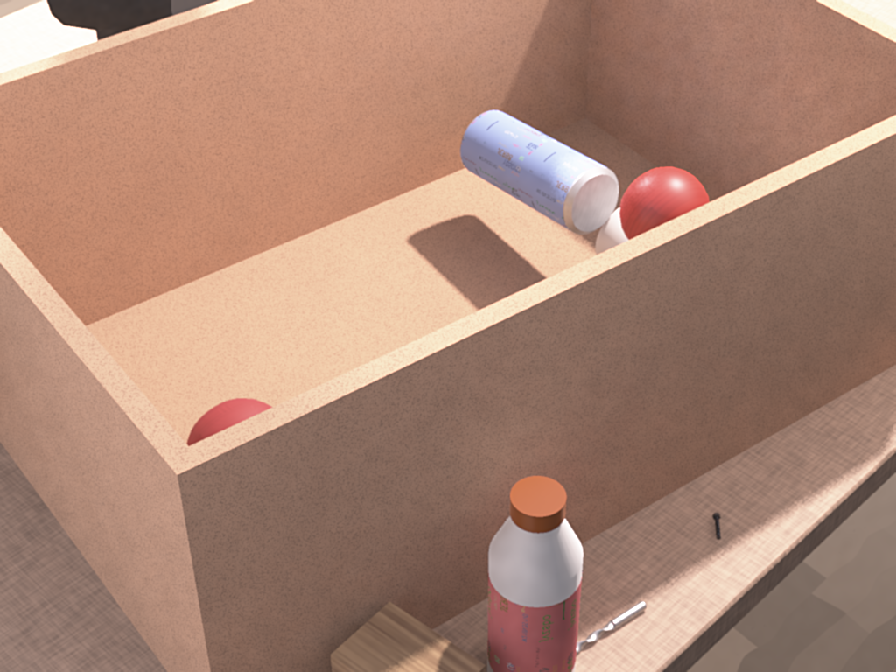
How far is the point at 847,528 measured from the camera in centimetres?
209.2

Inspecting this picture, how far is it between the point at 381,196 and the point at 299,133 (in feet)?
0.372

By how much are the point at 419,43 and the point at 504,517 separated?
0.446 m

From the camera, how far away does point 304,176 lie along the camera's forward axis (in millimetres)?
1227

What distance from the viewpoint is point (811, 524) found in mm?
1020

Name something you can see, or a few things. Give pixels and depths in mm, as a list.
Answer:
- bottle (534,583): 845 mm

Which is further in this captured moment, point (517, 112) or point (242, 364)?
point (517, 112)

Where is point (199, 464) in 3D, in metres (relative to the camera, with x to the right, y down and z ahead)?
(-0.120, 0.062, 0.755)

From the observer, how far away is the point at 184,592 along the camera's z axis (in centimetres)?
82.7

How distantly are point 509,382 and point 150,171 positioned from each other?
0.392 metres

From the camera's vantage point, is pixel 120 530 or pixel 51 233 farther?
pixel 51 233

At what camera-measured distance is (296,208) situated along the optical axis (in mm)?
1240

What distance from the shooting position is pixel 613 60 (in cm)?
132.3

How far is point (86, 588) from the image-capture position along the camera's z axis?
98.3cm

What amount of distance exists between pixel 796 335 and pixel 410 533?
1.012 ft

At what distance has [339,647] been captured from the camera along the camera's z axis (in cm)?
88.1

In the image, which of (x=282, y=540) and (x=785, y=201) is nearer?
(x=282, y=540)

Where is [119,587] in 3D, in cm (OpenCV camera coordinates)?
(-19.9, 15.3, 95.2)
